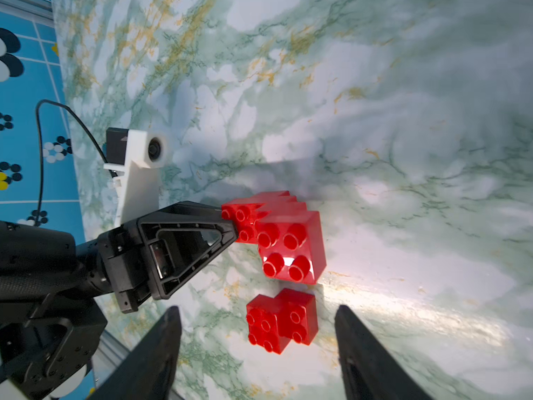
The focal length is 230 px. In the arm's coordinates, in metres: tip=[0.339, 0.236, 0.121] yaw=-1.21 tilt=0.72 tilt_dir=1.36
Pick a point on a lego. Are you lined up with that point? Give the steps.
Lego: pixel (291, 248)
Spot straight below the gripper: (305, 272)
Offset right in the image ≈ -0.004 m
Offset up in the image ≈ 0.015 m
Image right, in the arm's axes = (cos(yaw), sin(yaw)) = (cos(-1.21), sin(-1.21)) = (0.353, -0.936)
Image up, in the arm's axes = (-sin(yaw), cos(yaw)) = (0.936, 0.353)
Move = offset right · image right + offset up · image up = -0.004 · (0.353, -0.936) + 0.015 · (0.936, 0.353) = (0.013, 0.009) m
Goal = tip + move = (0.339, 0.236) + (0.013, 0.009) = (0.352, 0.245) m
Length of the move = √(0.013² + 0.009²) = 0.016 m
Lined up (within 0.02 m)? 0.016 < 0.02, so yes
